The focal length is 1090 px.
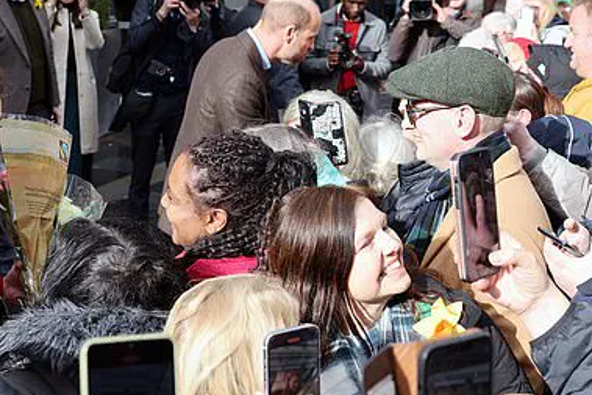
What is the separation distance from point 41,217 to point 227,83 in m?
2.06

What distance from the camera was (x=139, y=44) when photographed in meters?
7.29

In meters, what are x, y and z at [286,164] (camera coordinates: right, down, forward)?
(-0.03, -0.10, 3.35)

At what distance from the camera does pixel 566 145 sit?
4.56 m

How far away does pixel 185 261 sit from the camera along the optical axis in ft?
10.2

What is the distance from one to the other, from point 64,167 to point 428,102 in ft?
3.99

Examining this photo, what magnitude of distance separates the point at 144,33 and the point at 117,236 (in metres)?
4.65

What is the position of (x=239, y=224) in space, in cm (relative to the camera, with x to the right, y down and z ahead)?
(-17, 8, 321)

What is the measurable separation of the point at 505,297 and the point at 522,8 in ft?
21.7

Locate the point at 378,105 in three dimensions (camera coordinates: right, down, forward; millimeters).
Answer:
(606, -675, 7990)

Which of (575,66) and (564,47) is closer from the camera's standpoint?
(575,66)

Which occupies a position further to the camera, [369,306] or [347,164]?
[347,164]

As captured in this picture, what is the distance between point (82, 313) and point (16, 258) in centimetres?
100

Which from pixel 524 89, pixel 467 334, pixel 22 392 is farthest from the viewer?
pixel 524 89

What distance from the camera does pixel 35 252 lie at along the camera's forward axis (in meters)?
3.23

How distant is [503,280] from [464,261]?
142 mm

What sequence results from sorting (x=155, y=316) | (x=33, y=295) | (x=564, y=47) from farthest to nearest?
(x=564, y=47) → (x=33, y=295) → (x=155, y=316)

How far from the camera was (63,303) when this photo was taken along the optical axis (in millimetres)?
2509

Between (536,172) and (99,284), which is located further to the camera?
(536,172)

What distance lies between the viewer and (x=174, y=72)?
7391 mm

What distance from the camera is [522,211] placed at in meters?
3.32

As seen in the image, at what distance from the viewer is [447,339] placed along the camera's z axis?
1.39 meters

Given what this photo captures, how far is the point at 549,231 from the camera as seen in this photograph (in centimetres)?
302
